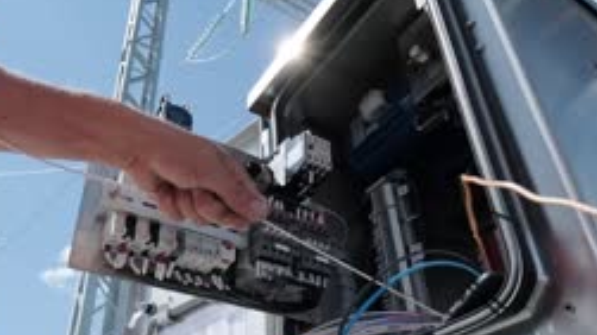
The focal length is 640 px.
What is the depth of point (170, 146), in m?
0.447
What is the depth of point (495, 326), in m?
0.377
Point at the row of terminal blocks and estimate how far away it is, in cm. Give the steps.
Location: (167, 253)
Edge pixels: (105, 236), (229, 267)
Span in the image = √((229 − 105)² + (267 − 236)²) = 128 px
Actual span ≈ 11.0 cm
Distance from the camera = focal length × actual span / span in the image = 640 × 11.0 / 128 = 55.0 cm
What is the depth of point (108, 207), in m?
0.526
